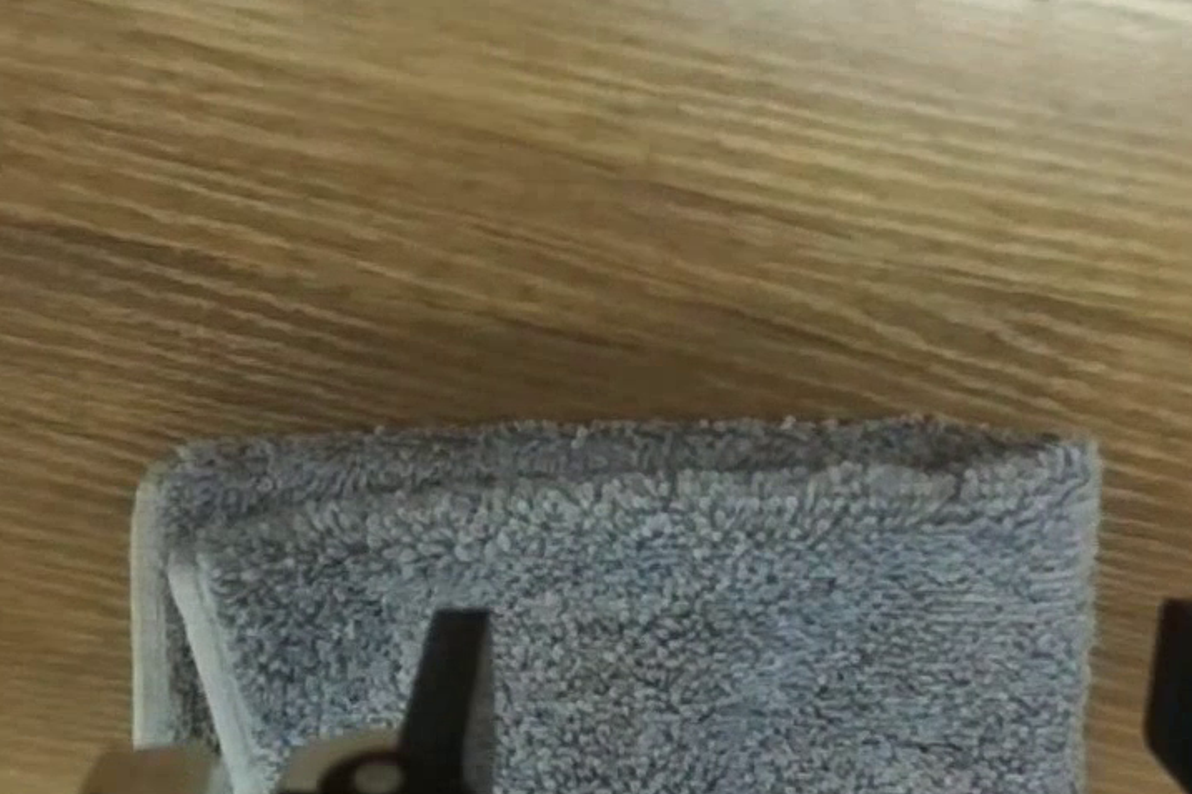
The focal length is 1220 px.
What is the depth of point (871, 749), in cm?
24.4
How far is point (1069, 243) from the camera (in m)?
0.24
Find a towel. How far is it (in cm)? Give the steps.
Position in the image: (789, 598)
Edges: (136, 682), (1087, 670)
Size in pixels = √((1087 − 136)² + (682 − 670)²) = 951 px
Real size ≈ 19.0 cm
Depth = focal length × real size / size in pixels = 1220 × 19.0 / 951 = 24.4 cm
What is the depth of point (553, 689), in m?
0.24
